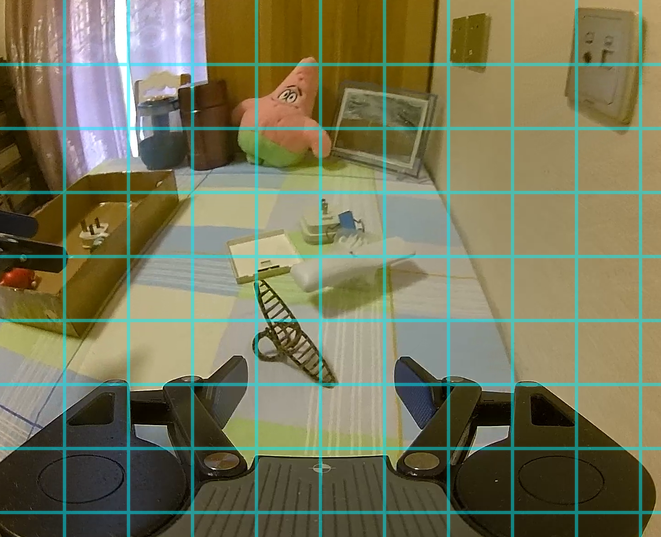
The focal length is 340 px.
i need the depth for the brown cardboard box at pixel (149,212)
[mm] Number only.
457
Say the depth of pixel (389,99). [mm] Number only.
611
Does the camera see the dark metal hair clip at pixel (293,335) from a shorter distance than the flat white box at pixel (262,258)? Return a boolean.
True
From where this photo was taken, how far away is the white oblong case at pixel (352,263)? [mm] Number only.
347
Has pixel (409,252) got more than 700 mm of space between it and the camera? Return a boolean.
False
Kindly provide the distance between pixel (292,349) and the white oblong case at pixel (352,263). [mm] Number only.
107
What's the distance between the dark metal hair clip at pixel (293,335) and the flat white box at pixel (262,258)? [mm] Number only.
140
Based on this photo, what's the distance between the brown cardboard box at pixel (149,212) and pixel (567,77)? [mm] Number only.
537
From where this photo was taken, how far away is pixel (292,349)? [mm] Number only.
302
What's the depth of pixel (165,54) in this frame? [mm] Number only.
1277
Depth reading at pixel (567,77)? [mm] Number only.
196
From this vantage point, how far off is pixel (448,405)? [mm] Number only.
77
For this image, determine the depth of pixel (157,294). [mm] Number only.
366
